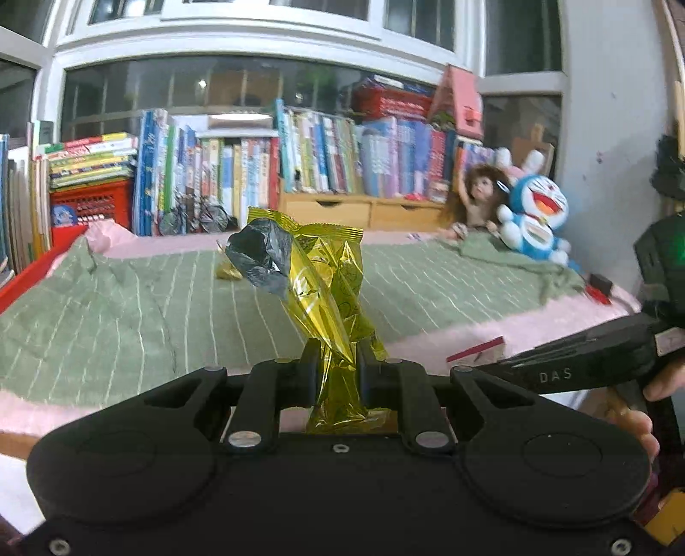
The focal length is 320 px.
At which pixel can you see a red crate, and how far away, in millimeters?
[92,203], 549 millimeters

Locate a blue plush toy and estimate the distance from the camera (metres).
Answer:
(535, 218), 0.674 metres

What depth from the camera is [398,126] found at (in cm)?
82.8

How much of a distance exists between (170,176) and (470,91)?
0.930 metres

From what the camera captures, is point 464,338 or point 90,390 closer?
point 90,390

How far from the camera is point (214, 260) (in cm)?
52.6

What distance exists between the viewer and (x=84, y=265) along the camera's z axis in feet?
1.326

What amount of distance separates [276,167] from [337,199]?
177 mm

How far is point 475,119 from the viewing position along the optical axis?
884 millimetres

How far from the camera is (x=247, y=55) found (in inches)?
32.15

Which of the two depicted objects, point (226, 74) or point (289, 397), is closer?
point (289, 397)

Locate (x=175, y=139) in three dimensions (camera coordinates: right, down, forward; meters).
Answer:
(-0.380, -0.302, 0.624)

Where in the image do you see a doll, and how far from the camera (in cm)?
[475,193], 80.3 cm

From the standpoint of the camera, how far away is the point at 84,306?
0.312 meters

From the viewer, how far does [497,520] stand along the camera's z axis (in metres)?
0.035

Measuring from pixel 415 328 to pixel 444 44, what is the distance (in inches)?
44.57

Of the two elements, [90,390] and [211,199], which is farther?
[211,199]

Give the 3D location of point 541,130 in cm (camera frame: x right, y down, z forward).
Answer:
(62.4, -43.4, 77.6)

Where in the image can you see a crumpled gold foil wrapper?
(326, 291)

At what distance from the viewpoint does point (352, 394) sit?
5.06 inches

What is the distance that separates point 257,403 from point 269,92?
1057mm
